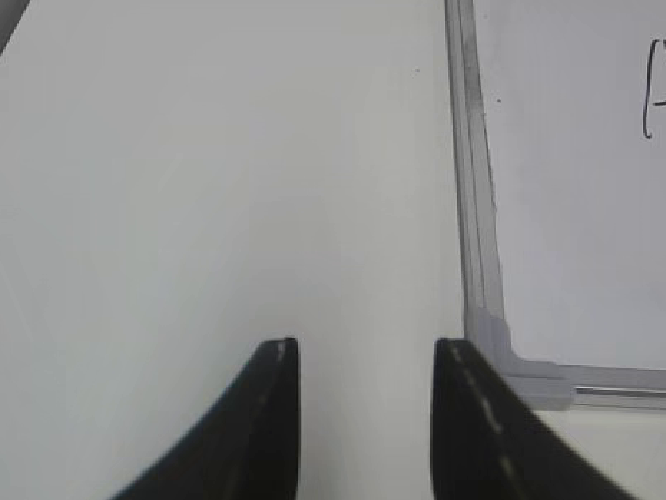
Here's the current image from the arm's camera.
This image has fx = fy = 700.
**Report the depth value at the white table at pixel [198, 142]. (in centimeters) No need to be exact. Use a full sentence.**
As far as I can tell, the white table at pixel [198, 142] is 45 cm from the camera.

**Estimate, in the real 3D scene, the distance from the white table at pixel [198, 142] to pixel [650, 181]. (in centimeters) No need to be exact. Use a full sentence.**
The white table at pixel [198, 142] and pixel [650, 181] sit about 28 cm from each other.

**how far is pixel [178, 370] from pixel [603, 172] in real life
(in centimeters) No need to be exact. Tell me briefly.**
Between pixel [603, 172] and pixel [178, 370], the distance is 28 cm.

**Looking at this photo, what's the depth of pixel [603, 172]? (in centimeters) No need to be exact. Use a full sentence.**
From the viewpoint of this photo, pixel [603, 172] is 43 cm away.

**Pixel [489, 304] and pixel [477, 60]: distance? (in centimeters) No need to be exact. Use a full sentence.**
Measured in 3D, the distance from pixel [489, 304] to pixel [477, 60] is 20 cm.

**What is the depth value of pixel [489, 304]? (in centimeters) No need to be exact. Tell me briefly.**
Pixel [489, 304] appears at a camera distance of 38 cm.

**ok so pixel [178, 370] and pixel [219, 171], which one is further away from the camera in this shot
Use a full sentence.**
Given pixel [178, 370] and pixel [219, 171], the farther one from the lens is pixel [219, 171].

